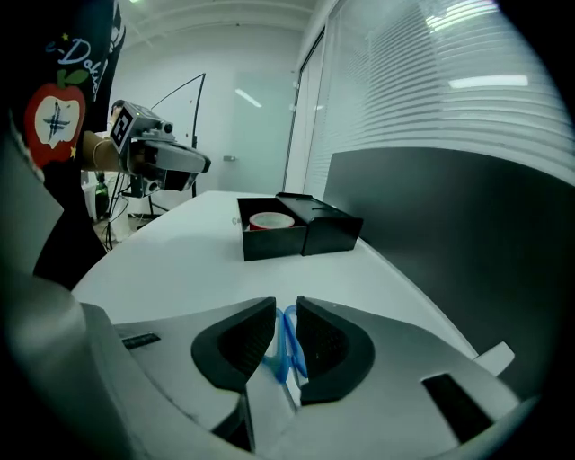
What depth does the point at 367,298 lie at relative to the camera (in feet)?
0.574

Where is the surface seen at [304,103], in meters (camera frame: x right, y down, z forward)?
(0.192, -1.537, 1.297)

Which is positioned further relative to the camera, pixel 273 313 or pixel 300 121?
pixel 300 121

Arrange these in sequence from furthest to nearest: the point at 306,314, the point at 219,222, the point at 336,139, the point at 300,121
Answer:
the point at 300,121 > the point at 336,139 > the point at 219,222 > the point at 306,314

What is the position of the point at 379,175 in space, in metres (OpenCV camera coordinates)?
(0.215, -0.127, 0.272)

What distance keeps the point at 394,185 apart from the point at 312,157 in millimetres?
650

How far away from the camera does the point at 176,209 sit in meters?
0.383

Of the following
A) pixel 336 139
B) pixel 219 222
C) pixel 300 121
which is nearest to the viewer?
pixel 219 222

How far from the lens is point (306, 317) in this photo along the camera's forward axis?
0.088 m

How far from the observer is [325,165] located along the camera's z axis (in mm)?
627

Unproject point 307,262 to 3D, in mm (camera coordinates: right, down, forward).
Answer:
(35, 61, 242)

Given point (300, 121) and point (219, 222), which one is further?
point (300, 121)

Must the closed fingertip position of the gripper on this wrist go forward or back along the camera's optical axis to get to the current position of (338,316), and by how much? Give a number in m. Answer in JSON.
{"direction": "back", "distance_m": 0.036}

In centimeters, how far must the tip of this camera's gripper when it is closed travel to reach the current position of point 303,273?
11.5

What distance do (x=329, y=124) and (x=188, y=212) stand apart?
74.4 centimetres

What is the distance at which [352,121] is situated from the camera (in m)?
0.411

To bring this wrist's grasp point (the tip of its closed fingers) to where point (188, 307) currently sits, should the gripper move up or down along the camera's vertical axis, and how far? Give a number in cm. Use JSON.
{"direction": "down", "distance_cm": 3.8}

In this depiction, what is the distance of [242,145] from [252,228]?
1749 mm

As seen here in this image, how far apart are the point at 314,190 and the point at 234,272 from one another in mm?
666

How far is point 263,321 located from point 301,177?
1.773 m

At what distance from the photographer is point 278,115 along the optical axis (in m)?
1.369

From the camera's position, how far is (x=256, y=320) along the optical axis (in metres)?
0.078

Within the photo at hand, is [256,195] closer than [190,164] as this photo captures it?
No

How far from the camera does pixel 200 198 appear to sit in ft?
1.791

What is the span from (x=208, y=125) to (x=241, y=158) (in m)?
0.667

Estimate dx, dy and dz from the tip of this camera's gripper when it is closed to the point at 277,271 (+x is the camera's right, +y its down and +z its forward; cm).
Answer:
(-1.1, 1.5, 10.4)

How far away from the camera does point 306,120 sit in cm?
139.0
